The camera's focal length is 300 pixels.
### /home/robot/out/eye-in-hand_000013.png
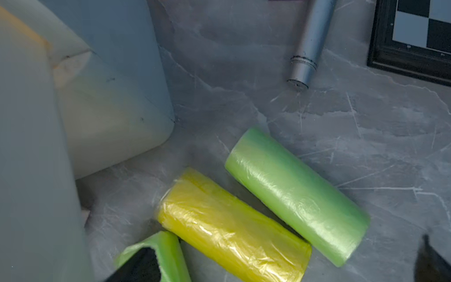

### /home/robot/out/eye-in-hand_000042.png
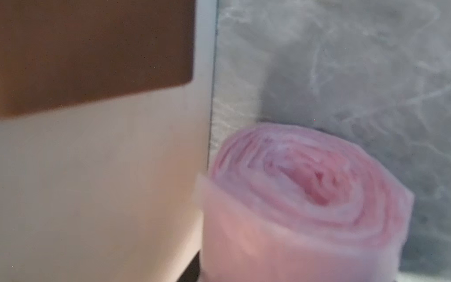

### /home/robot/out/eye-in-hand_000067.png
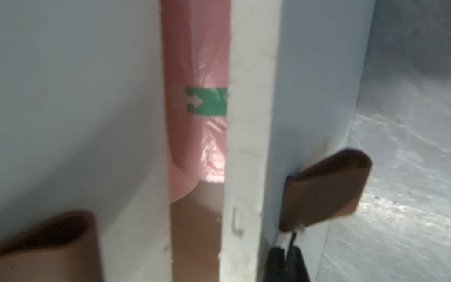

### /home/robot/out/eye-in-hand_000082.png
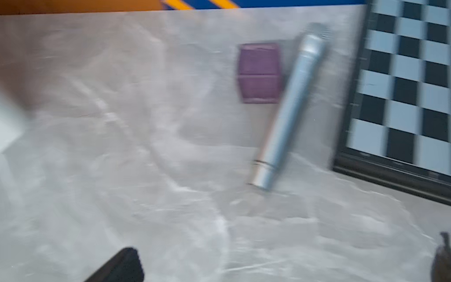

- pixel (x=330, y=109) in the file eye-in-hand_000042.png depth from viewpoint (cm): 8.4
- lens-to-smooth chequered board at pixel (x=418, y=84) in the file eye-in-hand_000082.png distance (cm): 32.3
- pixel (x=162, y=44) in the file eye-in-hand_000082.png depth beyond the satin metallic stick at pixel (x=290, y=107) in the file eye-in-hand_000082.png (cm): 13.2
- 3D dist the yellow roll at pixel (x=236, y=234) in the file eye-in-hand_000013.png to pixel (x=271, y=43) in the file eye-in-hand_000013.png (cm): 20.0
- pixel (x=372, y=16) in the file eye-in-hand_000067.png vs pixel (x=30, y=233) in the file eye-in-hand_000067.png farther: pixel (x=372, y=16) in the file eye-in-hand_000067.png
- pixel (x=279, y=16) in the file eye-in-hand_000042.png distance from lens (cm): 8.2
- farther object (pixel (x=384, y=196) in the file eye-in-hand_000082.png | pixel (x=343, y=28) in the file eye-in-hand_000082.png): pixel (x=343, y=28) in the file eye-in-hand_000082.png
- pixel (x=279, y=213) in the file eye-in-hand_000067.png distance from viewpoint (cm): 8.9
